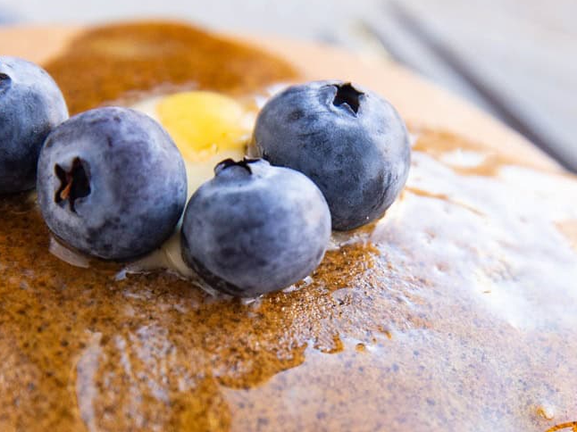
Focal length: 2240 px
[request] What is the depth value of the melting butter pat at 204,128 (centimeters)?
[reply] 23.6 centimeters
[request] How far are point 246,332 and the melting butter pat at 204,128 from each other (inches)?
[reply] 1.1 inches
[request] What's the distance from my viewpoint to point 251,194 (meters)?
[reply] 0.213 meters
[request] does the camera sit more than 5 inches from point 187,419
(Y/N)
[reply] Y
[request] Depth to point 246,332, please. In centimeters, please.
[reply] 22.1 centimeters
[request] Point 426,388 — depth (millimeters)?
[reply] 221 millimeters
